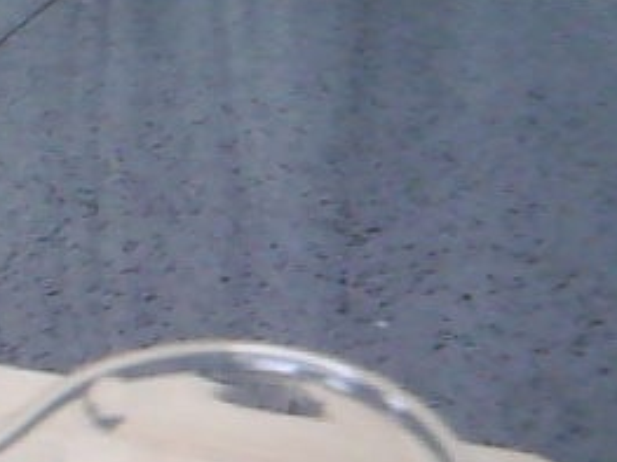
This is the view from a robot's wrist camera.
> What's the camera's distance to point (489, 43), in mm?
439mm, roughly.
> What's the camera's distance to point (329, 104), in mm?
390mm, roughly.
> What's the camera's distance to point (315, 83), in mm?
406mm, roughly.
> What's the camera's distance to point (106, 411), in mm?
122mm, roughly.
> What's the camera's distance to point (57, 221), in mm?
313mm, roughly.
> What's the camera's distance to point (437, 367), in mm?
257mm, roughly.
